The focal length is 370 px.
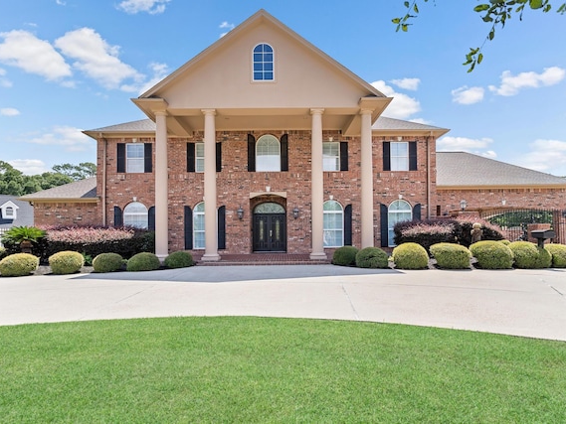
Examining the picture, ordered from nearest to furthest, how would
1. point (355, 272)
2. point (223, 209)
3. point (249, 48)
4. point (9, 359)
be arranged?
1. point (9, 359)
2. point (355, 272)
3. point (249, 48)
4. point (223, 209)

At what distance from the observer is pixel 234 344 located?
4892 millimetres

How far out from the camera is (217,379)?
380 centimetres

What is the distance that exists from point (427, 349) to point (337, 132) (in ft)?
49.4

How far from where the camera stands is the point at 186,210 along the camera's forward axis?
60.5 ft

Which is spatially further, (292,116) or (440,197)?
(440,197)

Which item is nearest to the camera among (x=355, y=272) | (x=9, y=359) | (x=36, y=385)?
(x=36, y=385)

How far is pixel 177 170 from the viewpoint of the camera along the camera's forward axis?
61.0 feet

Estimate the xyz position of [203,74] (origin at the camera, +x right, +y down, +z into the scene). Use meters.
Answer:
(-3.23, -5.59, 15.12)

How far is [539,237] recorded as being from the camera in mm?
12975

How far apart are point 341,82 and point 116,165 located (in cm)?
1182

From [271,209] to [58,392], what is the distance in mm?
15305

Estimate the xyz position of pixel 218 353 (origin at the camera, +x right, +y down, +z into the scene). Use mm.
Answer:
(-790, 1739, 4542)

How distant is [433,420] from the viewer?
9.80 feet

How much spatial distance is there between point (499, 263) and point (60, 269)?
15170 millimetres

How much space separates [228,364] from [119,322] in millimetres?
2850

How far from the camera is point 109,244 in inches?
599

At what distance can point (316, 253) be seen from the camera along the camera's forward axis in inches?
583

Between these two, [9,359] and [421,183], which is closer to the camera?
[9,359]

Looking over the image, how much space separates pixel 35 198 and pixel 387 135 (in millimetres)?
18176

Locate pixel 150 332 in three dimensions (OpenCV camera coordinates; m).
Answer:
(-1.96, 1.78, 5.52)

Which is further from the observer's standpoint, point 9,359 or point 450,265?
point 450,265

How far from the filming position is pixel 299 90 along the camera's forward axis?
15.1 m
